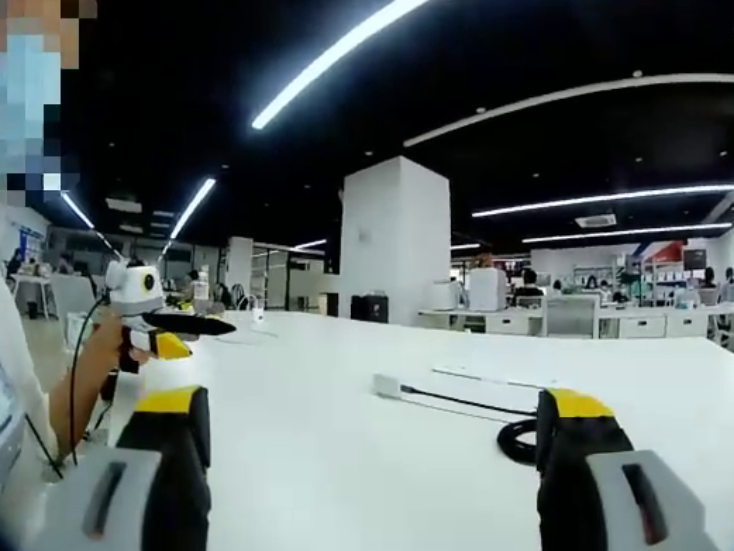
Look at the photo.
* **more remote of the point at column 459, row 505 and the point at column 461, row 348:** The point at column 461, row 348
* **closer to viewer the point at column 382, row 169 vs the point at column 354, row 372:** The point at column 354, row 372
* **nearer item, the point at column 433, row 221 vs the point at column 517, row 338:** The point at column 517, row 338
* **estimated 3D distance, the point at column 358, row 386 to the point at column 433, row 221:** 3.478 m
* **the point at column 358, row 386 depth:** 0.483 m
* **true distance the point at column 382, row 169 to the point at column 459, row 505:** 3.766 m
